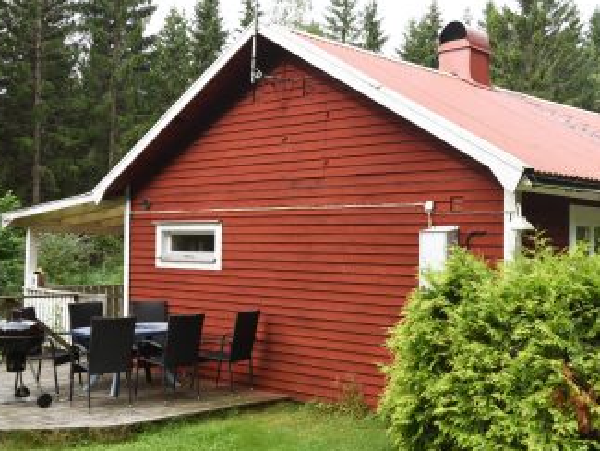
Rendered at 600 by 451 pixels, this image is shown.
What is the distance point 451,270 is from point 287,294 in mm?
3307

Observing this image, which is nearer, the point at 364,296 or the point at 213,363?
the point at 364,296

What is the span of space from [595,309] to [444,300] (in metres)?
1.28

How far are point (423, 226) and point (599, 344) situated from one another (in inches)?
105

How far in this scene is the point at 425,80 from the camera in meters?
10.3

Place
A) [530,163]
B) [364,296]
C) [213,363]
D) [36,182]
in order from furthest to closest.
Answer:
[36,182]
[213,363]
[364,296]
[530,163]

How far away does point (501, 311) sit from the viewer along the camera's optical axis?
571cm

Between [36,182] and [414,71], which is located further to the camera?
[36,182]

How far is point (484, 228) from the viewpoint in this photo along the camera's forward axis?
720cm

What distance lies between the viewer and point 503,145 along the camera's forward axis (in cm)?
717

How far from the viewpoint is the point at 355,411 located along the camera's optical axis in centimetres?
816

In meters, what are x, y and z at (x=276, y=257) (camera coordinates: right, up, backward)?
(-0.28, -0.39, -9.49)

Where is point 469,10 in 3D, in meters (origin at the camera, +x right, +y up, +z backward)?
(10.46, 13.27, -46.24)

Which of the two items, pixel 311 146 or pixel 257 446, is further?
pixel 311 146

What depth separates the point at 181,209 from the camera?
10952 millimetres

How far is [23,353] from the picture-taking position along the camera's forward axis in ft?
28.1

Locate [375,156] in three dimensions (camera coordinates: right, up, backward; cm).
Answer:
(83, 76, -831)

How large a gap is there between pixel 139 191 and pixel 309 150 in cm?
351

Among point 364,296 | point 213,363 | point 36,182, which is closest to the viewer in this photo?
point 364,296

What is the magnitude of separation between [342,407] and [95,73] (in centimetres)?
2562

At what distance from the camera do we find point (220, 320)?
33.5ft

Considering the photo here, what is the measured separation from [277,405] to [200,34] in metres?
29.5

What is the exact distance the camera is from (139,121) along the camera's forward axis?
102 feet
